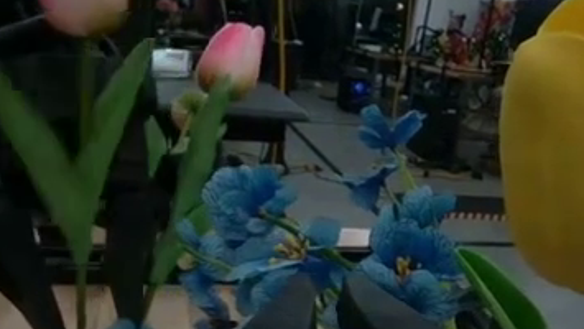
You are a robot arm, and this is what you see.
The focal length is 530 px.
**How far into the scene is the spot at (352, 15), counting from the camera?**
5.3 m

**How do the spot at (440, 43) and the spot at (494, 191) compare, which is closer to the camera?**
the spot at (494, 191)

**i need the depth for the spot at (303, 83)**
5.5 m

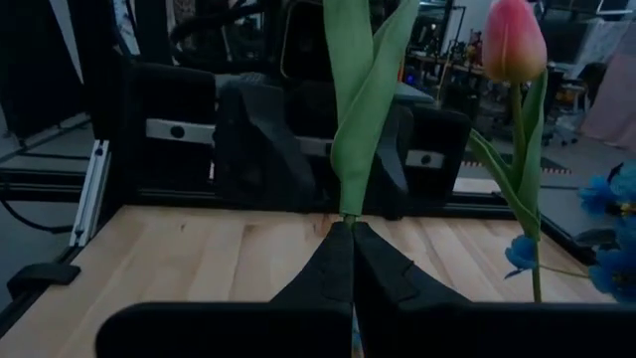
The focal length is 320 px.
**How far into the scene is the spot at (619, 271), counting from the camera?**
0.2 m

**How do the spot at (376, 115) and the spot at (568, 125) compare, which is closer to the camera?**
the spot at (376, 115)

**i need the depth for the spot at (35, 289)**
0.3 m

